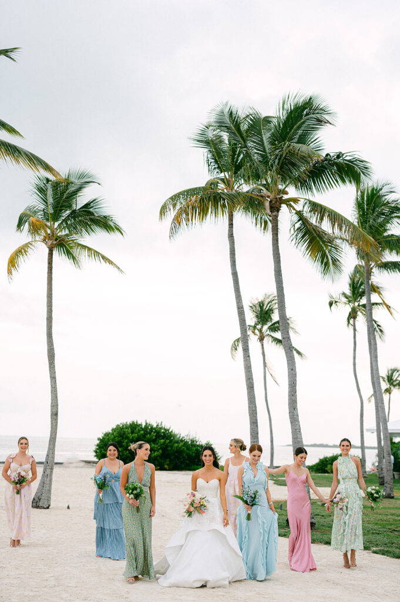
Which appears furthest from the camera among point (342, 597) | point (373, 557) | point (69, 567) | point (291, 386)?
point (291, 386)

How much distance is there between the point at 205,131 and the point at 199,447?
61.2ft

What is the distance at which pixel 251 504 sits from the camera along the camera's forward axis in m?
8.95

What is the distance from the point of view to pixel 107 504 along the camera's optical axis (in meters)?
10.2

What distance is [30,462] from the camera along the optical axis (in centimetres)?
1139

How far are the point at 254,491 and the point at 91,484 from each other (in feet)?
52.0

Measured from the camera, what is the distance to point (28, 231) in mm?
18344

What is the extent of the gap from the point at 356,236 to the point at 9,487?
10.8 m

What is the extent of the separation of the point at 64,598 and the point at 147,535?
163 centimetres

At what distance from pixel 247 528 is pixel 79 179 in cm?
1253

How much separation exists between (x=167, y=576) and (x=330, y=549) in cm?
490

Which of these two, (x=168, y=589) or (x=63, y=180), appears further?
(x=63, y=180)

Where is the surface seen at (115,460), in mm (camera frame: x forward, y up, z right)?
(10523, -2966, -1579)

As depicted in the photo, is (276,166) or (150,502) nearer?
(150,502)

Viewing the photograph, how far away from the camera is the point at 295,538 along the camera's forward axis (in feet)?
30.5

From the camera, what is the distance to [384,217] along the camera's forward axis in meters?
21.8

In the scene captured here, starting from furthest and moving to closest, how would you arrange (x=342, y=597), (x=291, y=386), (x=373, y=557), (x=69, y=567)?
(x=291, y=386) → (x=373, y=557) → (x=69, y=567) → (x=342, y=597)

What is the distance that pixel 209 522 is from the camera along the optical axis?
837cm

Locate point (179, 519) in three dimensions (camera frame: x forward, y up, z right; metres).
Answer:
(15.57, -6.04, -0.57)

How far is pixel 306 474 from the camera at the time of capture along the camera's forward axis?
9578 mm

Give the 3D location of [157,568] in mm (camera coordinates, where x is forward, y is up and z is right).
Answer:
(8492, -4031, -637)

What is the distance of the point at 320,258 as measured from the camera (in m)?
17.1

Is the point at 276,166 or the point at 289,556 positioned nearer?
the point at 289,556
